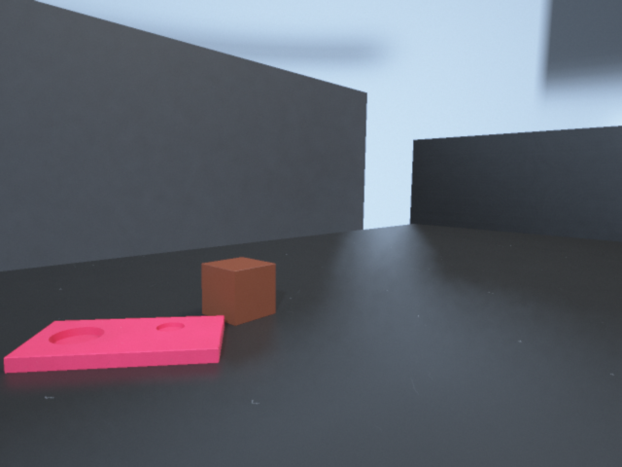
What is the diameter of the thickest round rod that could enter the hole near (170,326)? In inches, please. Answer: 0.7 inches
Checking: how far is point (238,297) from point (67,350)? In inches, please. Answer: 4.5 inches
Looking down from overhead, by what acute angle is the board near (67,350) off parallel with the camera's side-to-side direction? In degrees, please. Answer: 9°
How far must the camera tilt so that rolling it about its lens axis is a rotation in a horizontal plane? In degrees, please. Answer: 83°
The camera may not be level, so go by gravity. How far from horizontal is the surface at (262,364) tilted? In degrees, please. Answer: 0°
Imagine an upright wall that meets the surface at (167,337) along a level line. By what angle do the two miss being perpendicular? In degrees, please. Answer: 4°
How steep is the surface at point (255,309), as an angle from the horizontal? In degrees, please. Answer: 90°
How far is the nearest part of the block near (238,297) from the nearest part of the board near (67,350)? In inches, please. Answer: 0.3 inches
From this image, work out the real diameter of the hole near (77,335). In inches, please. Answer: 1.2 inches
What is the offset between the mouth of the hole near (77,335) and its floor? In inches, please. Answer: 0.2 inches
